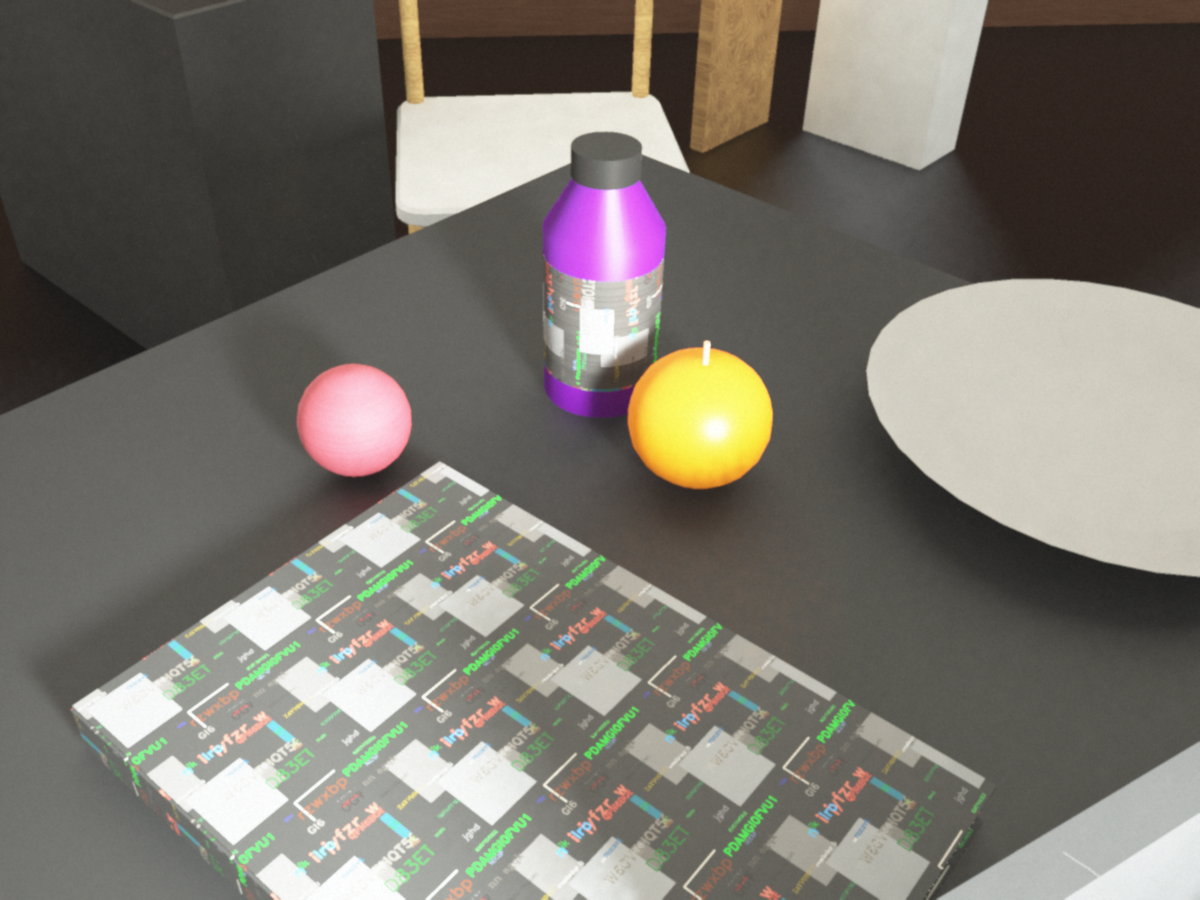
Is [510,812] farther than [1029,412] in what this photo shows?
No

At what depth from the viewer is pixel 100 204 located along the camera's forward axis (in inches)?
78.43

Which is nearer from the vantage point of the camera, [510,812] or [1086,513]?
[510,812]

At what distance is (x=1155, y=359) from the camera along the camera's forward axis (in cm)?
57.4

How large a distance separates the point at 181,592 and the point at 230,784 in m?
0.11

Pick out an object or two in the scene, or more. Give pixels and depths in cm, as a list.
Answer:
- book [513, 733]: 37.3 cm

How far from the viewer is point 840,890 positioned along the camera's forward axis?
0.33 metres

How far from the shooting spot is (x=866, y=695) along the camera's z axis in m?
0.41

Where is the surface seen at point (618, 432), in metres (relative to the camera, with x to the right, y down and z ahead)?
(0.008, -0.008, 0.531)

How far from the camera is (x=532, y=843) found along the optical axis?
0.34 metres

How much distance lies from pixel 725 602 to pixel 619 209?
0.17 meters

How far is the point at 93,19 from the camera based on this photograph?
1703 mm

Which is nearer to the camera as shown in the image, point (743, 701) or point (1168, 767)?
point (1168, 767)

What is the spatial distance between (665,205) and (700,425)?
0.28m

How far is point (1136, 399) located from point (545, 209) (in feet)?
1.14

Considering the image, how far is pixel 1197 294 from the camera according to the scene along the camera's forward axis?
2409mm

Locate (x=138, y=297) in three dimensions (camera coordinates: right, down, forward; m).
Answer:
(-0.822, -0.272, 2.065)

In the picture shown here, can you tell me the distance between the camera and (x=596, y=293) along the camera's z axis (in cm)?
49.8
